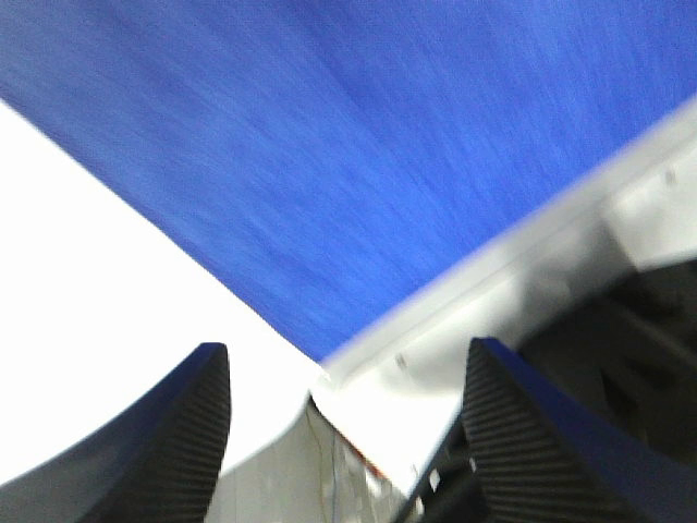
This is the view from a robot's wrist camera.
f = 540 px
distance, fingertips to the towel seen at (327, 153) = 12 centimeters
